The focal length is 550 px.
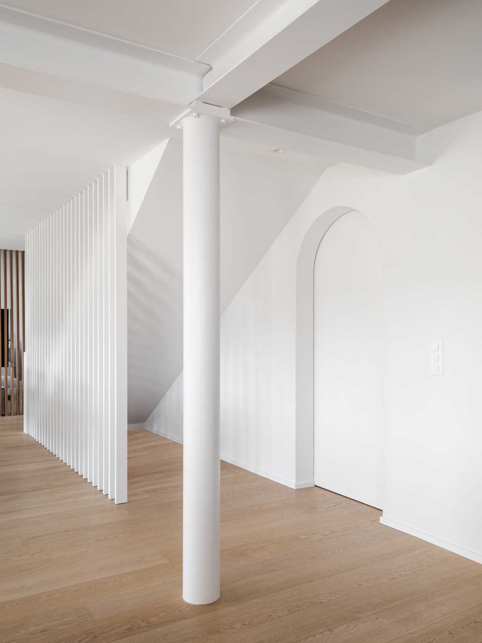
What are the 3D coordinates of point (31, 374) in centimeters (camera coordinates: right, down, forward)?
(-260, 66, 684)

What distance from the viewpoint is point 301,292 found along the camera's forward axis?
184 inches

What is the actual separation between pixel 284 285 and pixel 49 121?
2.33 metres

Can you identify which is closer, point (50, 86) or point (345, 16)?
point (345, 16)

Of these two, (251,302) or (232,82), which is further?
(251,302)

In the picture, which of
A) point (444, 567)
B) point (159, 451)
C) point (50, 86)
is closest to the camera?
point (50, 86)

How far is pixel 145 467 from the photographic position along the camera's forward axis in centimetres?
537

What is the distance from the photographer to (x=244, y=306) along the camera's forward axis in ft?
17.6

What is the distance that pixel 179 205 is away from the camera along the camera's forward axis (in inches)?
169

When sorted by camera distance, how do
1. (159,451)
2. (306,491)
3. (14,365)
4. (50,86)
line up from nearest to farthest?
(50,86)
(306,491)
(159,451)
(14,365)

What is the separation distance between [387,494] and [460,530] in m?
0.60

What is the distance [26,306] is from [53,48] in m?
5.19

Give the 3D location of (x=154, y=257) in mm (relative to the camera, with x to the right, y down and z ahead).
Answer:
(-775, -573, 4930)

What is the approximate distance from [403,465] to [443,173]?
193 centimetres

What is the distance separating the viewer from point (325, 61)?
8.59ft

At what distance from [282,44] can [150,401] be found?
5455 mm

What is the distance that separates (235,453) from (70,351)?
1.91 meters

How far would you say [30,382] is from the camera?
6.88 meters

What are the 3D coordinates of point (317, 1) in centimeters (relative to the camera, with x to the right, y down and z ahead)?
(26, -109, 188)

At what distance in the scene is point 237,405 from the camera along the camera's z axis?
548cm

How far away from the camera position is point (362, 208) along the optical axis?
4.05m

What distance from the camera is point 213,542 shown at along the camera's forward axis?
2752 millimetres

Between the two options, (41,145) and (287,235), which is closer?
(41,145)
